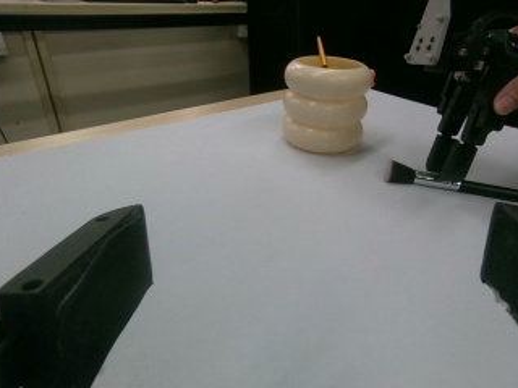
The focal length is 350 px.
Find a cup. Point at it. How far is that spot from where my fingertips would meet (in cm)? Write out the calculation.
Where the fingertips would meet: pixel (310, 217), depth ~ 11.4 cm
Cup: pixel (326, 104), depth ~ 39.3 cm
Ahead = object depth - fingertip depth = 39.3 - 11.4 = 27.9 cm
Right of the fingertips ~ 4.1 cm
Down from the fingertips ~ -10.9 cm
Straight-line distance = sqrt(ahead**2 + right**2 + down**2) = sqrt(27.9**2 + 4.1**2 + (-10.9)**2) = 30.2 cm
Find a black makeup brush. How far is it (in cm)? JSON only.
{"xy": [402, 173], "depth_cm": 36.9}
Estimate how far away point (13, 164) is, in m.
0.362
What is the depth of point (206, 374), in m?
0.180
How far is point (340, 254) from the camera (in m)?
0.268
